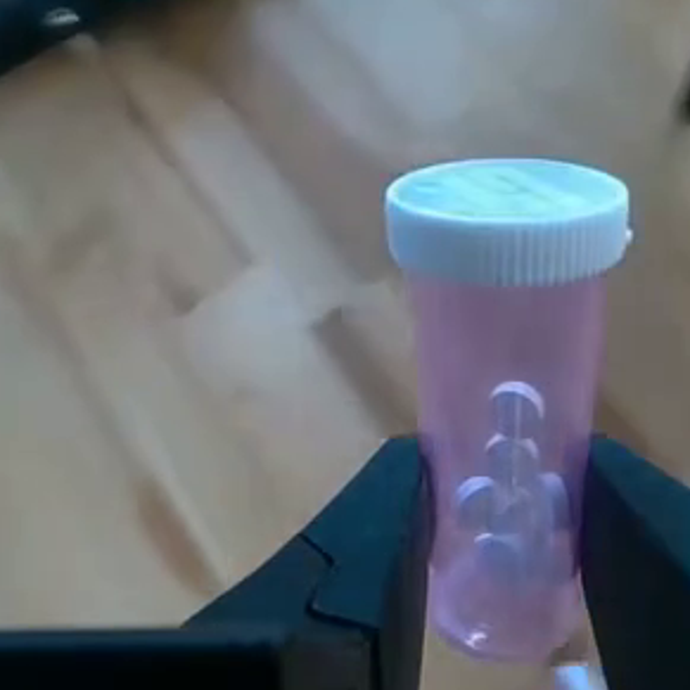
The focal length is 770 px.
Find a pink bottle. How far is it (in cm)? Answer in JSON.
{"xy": [503, 226], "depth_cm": 8.0}
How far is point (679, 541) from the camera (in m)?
0.074
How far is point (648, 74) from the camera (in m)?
0.373
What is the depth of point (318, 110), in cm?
37.9
